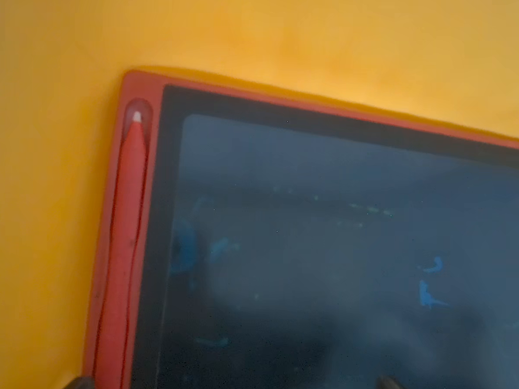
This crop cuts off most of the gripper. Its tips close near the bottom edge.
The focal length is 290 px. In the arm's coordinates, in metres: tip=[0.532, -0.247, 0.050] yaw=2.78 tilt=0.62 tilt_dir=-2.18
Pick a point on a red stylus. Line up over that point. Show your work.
Red stylus: at (133, 150)
Spot straight below the gripper: (228, 370)
Gap right in the image ≈ -0.036 m
Gap up in the image ≈ 0.076 m
Image right, in the arm's axes = (cos(yaw), sin(yaw)) = (cos(2.78), sin(2.78)) = (-0.935, 0.354)
Image up, in the arm's axes = (-sin(yaw), cos(yaw)) = (-0.354, -0.935)
Move = gap right × image right + gap up × image up = -0.036 × (-0.935, 0.354) + 0.076 × (-0.354, -0.935) = (0.007, -0.084) m
New position = tip + move = (0.532, -0.247) + (0.007, -0.084) = (0.539, -0.331) m
Distance to move = √(0.007² + (-0.084)²) = 0.084 m
Already lined up (within 0.02 m)? 0.084 ≥ 0.02, so no
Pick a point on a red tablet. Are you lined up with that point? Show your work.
Red tablet: at (327, 247)
Spot straight below the gripper: (228, 370)
Gap right in the image ≈ 0.041 m
Gap up in the image ≈ 0.044 m
Image right, in the arm's axes = (cos(yaw), sin(yaw)) = (cos(2.78), sin(2.78)) = (-0.935, 0.354)
Image up, in the arm's axes = (-sin(yaw), cos(yaw)) = (-0.354, -0.935)
Move = gap right × image right + gap up × image up = 0.041 × (-0.935, 0.354) + 0.044 × (-0.354, -0.935) = (-0.054, -0.027) m
New position = tip + move = (0.532, -0.247) + (-0.054, -0.027) = (0.478, -0.274) m
Distance to move = √((-0.054)² + (-0.027)²) = 0.060 m
Lined up (within 0.02 m)? 0.060 ≥ 0.02, so no
